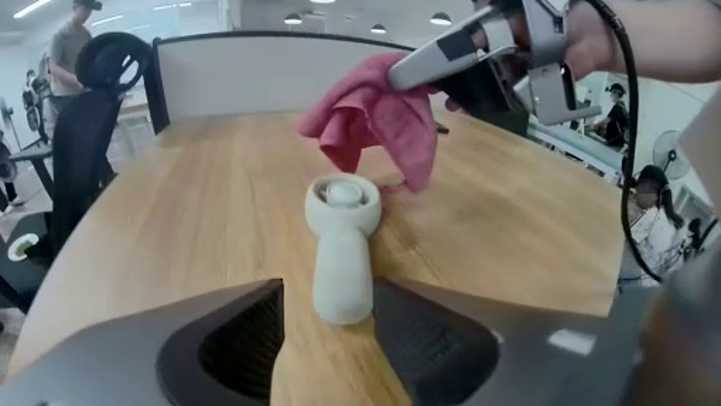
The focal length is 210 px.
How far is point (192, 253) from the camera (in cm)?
17.5
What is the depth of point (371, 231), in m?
0.190
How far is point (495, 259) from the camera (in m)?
0.179
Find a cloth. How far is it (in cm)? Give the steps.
Position in the image: (359, 113)
Edges: (340, 82), (430, 173)
Apparent span = sqrt((430 - 340)**2 + (173 - 82)**2) = 128 px
Actual span ~ 11.6 cm
Depth = focal length * actual span / apparent span = 210 * 11.6 / 128 = 19.0 cm
